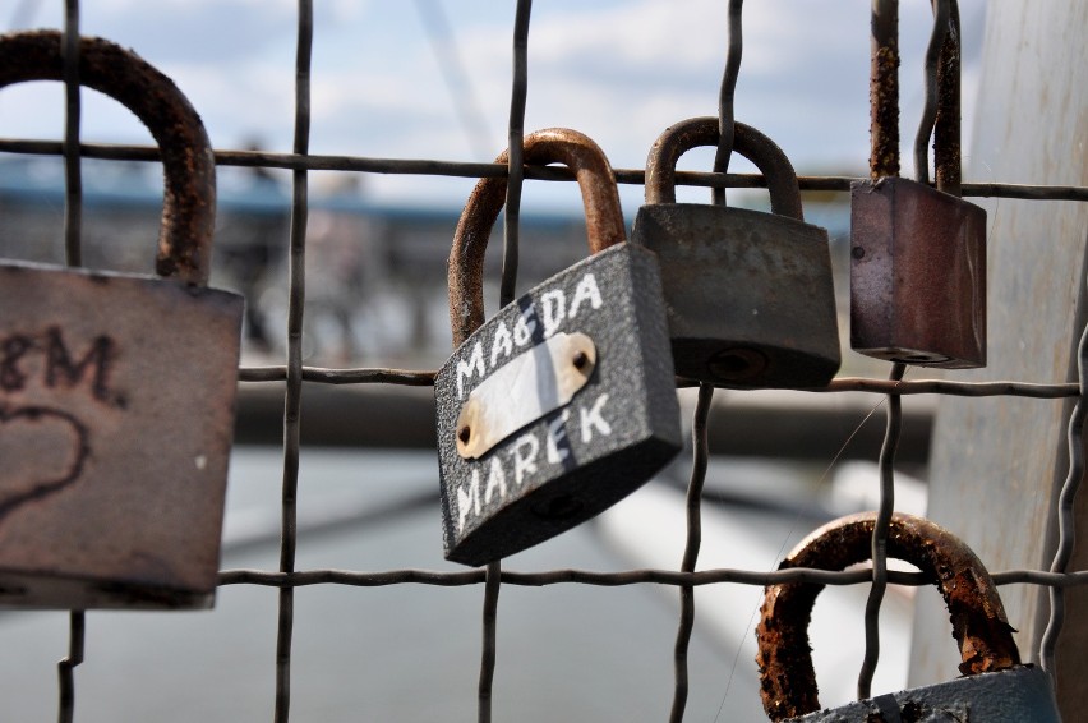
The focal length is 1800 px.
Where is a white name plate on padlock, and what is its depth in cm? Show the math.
Position in the image: (524, 391)
Edge pixels: (457, 442), (591, 341)
Apparent size = √((591 − 457)² + (442 − 341)²) = 168 px
Real size ≈ 3.2 cm
Distance = focal length × real size / apparent size = 1800 × 3.2 / 168 = 34.3 cm
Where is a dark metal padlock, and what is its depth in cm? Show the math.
Position in the image: (553, 374)
Edge pixels: (519, 551), (591, 141)
Apparent size = √((591 − 519)² + (551 − 141)²) = 416 px
Real size ≈ 7.8 cm
Distance = focal length × real size / apparent size = 1800 × 7.8 / 416 = 33.8 cm
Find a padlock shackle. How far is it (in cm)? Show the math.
Position in the image: (494, 202)
Edge pixels: (451, 289), (602, 151)
Apparent size = √((602 − 451)² + (289 − 151)²) = 205 px
Real size ≈ 4.3 cm
Distance = focal length × real size / apparent size = 1800 × 4.3 / 205 = 37.8 cm
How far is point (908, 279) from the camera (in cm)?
38.6
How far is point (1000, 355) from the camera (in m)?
0.535
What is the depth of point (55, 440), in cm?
31.7
